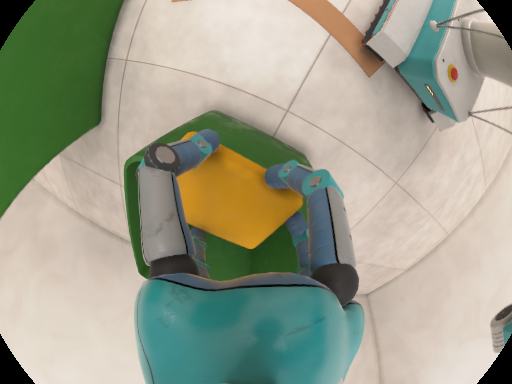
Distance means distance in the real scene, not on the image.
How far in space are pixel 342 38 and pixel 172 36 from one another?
1.670 feet

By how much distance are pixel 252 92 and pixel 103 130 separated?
2.168 feet

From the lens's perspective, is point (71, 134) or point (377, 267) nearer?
point (71, 134)

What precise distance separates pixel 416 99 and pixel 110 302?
187.6 centimetres

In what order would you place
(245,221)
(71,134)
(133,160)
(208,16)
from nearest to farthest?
1. (245,221)
2. (133,160)
3. (208,16)
4. (71,134)

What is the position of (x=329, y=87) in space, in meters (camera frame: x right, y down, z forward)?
(0.224, -0.318, 0.440)

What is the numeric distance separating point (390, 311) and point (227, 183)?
2.213 m

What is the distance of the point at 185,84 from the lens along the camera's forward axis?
0.452 metres

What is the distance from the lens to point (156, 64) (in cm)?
40.0

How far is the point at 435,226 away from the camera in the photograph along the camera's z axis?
0.827 metres

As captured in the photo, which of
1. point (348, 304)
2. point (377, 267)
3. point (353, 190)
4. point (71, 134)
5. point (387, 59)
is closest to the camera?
point (348, 304)

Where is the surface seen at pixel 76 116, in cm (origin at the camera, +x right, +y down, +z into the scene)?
(-63.1, -26.5, 34.5)

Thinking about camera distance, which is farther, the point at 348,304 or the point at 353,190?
the point at 353,190

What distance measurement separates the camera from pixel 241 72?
1.418 ft

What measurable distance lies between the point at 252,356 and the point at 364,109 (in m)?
0.648

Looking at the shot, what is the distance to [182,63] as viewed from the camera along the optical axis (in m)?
0.408

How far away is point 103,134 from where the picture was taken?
546mm

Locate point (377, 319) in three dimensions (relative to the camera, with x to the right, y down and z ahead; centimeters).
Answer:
(136.0, 142.7, 126.8)

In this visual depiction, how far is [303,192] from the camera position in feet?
0.244

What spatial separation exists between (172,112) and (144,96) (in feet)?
0.431

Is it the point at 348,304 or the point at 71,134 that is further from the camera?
the point at 71,134

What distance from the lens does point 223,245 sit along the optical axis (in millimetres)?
738

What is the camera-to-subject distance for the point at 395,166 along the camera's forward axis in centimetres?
58.2
